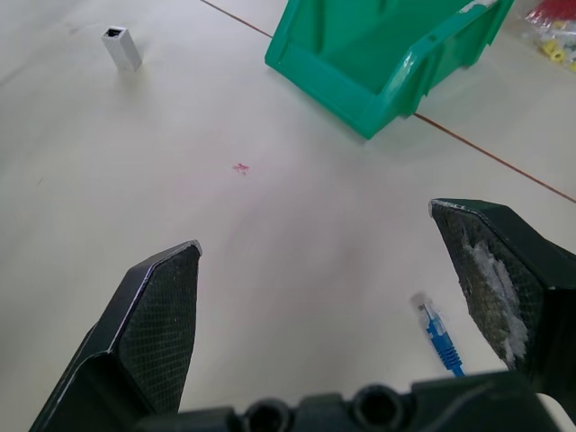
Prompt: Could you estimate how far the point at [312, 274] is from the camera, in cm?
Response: around 23.3 cm

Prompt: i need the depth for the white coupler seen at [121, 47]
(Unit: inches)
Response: around 12.0 in

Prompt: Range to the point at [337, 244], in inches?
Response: around 9.6 in

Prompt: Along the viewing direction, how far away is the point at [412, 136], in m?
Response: around 0.281 m

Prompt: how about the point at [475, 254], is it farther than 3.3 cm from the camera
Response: yes

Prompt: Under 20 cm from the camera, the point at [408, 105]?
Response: no

